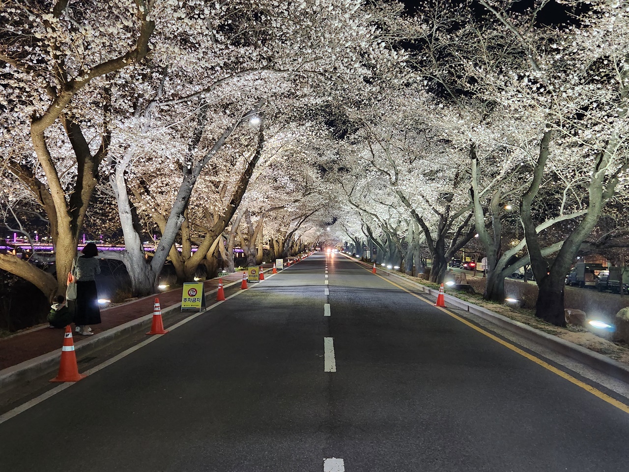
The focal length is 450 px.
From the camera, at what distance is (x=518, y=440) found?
13.7 feet

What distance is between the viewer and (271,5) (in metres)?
12.9

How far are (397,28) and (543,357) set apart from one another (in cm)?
1318

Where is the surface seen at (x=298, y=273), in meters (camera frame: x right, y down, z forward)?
(-1.14, 2.61, 31.16)

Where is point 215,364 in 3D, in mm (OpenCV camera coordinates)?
(-1491, 1927, 6758)

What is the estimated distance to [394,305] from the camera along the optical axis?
1406cm

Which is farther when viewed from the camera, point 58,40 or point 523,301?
point 523,301

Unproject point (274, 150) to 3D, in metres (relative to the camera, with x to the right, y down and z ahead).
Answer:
(-1.95, -4.22, 22.09)

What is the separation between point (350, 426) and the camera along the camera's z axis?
14.6 feet

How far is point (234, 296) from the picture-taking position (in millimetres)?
16375

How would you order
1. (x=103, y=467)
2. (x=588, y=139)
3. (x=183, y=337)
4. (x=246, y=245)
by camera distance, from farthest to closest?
(x=246, y=245), (x=588, y=139), (x=183, y=337), (x=103, y=467)

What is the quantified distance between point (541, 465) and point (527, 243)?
1136 cm

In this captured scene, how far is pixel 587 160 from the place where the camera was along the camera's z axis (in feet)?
44.4

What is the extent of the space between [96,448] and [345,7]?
11119 mm

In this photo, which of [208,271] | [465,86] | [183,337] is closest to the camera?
[183,337]

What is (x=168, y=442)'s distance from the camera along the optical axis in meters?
4.07

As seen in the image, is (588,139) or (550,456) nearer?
(550,456)

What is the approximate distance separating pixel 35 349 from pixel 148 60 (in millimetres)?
8647

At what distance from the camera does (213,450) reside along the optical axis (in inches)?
154

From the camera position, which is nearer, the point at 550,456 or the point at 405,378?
the point at 550,456

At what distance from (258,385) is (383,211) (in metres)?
33.7

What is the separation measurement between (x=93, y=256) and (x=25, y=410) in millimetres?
4219

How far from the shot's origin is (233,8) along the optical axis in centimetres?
1397
